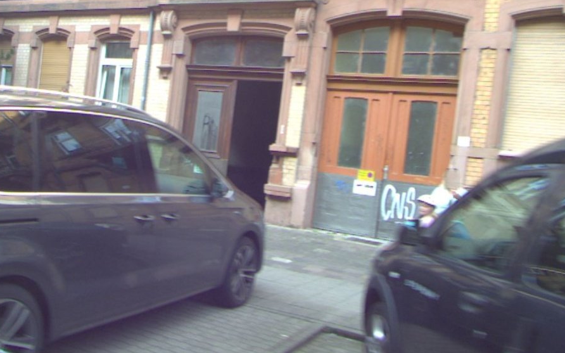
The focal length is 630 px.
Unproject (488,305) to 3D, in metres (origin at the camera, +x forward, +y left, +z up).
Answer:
(3.00, -0.91, -0.56)

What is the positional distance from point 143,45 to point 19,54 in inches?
153

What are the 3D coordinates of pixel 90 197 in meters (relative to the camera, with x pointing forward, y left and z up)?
(3.75, 1.19, -0.13)

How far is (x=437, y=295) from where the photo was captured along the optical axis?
11.6 ft

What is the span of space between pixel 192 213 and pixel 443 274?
2105mm

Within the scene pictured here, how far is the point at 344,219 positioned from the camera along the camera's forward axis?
1209 cm

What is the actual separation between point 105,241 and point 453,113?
8.68 m

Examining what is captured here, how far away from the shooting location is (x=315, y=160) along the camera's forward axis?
1206cm

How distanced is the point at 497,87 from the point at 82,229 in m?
8.79

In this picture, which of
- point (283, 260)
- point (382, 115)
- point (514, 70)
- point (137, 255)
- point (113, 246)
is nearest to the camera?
point (113, 246)

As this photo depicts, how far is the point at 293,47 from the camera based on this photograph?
39.8 ft

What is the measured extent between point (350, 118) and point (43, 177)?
432 inches

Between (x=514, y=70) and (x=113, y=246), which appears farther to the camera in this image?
(x=514, y=70)

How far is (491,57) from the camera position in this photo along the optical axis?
10937mm

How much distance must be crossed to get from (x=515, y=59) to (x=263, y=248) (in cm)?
671

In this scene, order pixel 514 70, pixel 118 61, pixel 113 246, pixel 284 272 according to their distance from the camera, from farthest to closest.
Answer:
pixel 118 61, pixel 514 70, pixel 284 272, pixel 113 246

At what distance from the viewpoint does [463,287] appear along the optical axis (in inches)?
128

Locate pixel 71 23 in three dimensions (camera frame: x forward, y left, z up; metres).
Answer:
(14.50, 5.08, 3.56)

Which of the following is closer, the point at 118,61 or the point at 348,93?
the point at 348,93

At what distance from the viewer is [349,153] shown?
1210cm

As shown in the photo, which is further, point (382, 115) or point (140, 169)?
point (382, 115)

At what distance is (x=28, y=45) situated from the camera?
49.5ft

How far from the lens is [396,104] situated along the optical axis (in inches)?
464
